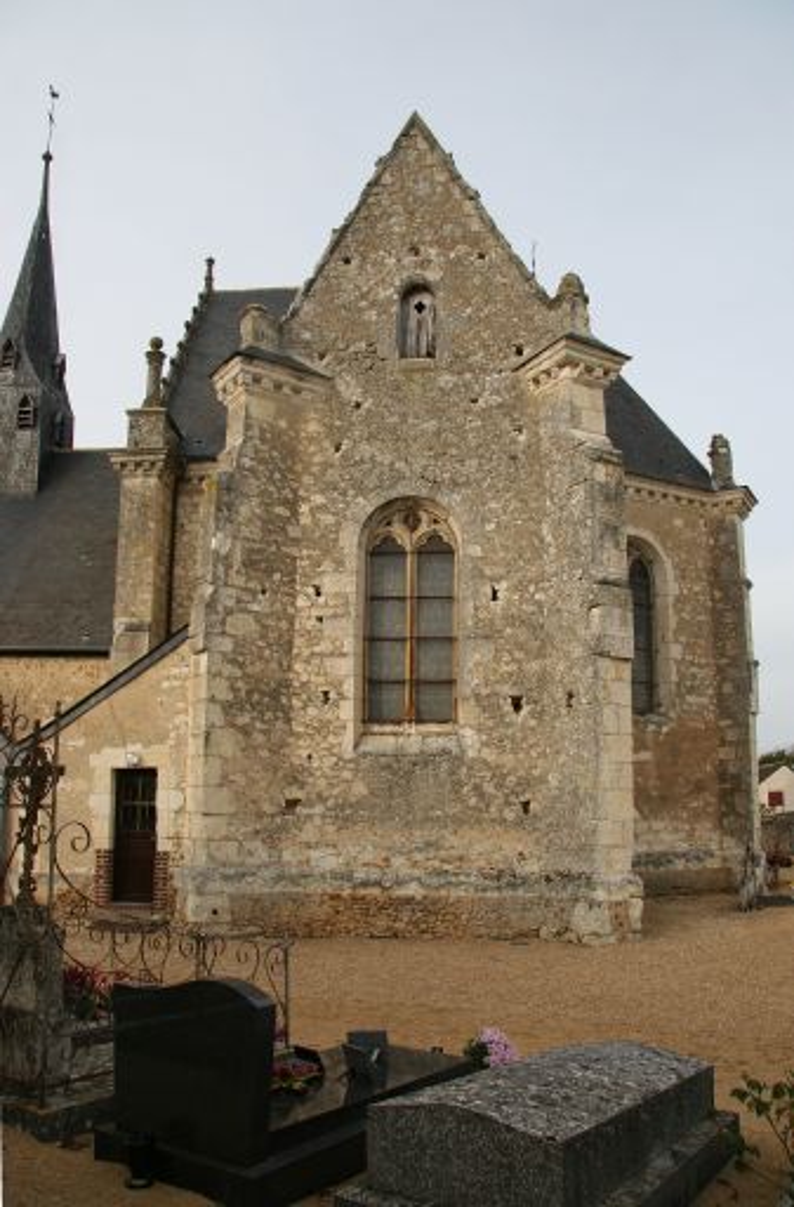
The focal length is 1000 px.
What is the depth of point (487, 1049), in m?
5.832
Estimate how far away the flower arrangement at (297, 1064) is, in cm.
536.7
